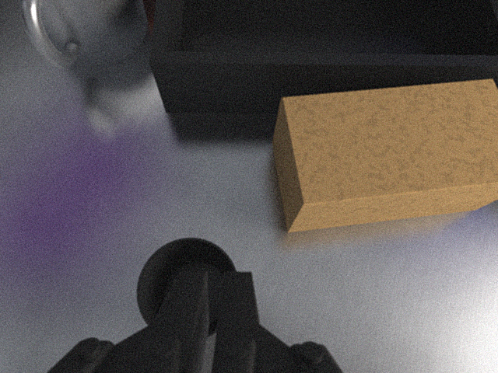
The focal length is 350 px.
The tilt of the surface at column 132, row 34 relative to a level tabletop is 89°.
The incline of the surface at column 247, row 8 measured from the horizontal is 0°.
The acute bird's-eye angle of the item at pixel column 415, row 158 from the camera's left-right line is 7°.
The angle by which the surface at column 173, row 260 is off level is 80°.
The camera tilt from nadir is 22°.
